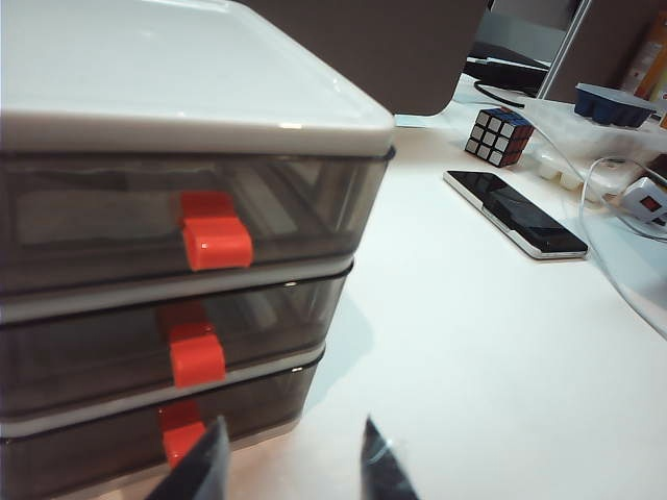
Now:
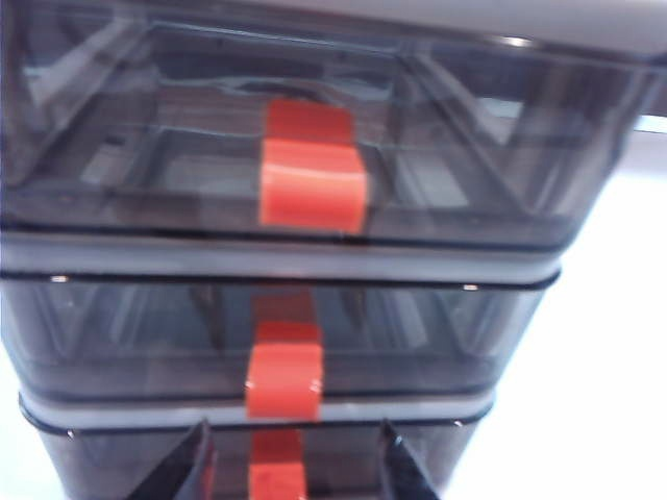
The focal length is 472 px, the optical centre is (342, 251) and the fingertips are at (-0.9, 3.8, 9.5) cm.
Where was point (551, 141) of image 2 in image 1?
[340, 185]
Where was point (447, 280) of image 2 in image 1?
[290, 280]
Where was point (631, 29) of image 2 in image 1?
[370, 143]
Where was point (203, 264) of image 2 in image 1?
[141, 295]
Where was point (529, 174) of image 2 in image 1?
[330, 206]
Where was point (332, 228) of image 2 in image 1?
[236, 264]
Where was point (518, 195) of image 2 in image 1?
[325, 220]
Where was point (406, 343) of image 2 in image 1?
[259, 325]
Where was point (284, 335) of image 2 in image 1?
[190, 333]
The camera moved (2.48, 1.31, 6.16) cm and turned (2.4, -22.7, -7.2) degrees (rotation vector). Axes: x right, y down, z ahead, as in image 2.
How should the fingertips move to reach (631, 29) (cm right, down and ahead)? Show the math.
Same point in image 1: (370, 143)
Lens distortion: small
Without the rotation = (370, 143) rotated by (-2.4, 22.7, 7.2) degrees = (586, 170)
Disparity in y = 170 − 29 = 141 px
Pixels from centre = 170 − 251 = -81 px
Depth = (focal length × move down − pixels from centre × move ahead) / disparity = (472 × 1.31 − (-81) × 6.16) / 141 = (618.32 − (-498.96)) / 141 = 1117.28 / 141 = 7.9 cm
Right of the camera = (x − centre x) × depth / focal length = (631 − 342) × 7.9 / 472 = 4.8 cm
Down from the camera = (y − centre y) × depth / focal length = (29 − 251) × 7.9 / 472 = -3.7 cm
Offset = (right, down, depth) − fingertips = (4.8, -3.7, 7.9) − (-0.9, 3.8, 9.5) = (5.7, -7.5, -1.6) cm
Between the fingers? no
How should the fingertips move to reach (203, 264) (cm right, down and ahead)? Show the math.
Same point in image 1: (141, 295)
Lens distortion: small
Without the rotation = (141, 295) rotated by (-2.4, 22.7, 7.2) degrees = (333, 298)
Disparity in x = 333 − 203 = 130 px
Pixels from centre = 333 − 342 = -9 px
Depth = (focal length × move right − pixels from centre × move ahead) / disparity = (472 × 2.48 − (-9) × 6.16) / 130 = (1170.56 − (-55.44)) / 130 = 1226 / 130 = 9.4 cm
Right of the camera = (x − centre x) × depth / focal length = (203 − 342) × 9.4 / 472 = -2.8 cm
Down from the camera = (y − centre y) × depth / focal length = (264 − 251) × 9.4 / 472 = 0.3 cm
Offset = (right, down, depth) − fingertips = (-2.8, 0.3, 9.4) − (-0.9, 3.8, 9.5) = (-1.9, -3.5, -0.1) cm
Between the fingers? no
